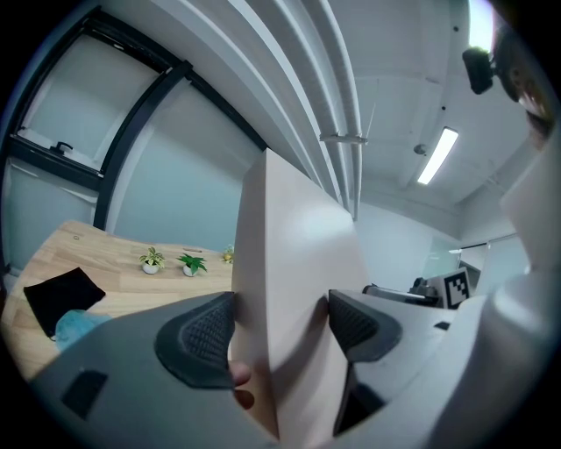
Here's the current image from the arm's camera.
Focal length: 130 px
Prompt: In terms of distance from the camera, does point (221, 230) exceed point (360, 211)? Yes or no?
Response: No

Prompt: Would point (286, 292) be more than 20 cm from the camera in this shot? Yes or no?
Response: No

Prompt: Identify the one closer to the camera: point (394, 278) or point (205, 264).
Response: Point (205, 264)

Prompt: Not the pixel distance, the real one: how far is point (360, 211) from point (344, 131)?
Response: 245.4 cm

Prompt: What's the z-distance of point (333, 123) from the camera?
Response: 84.6 cm

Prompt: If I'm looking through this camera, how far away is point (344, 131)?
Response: 91.4 cm

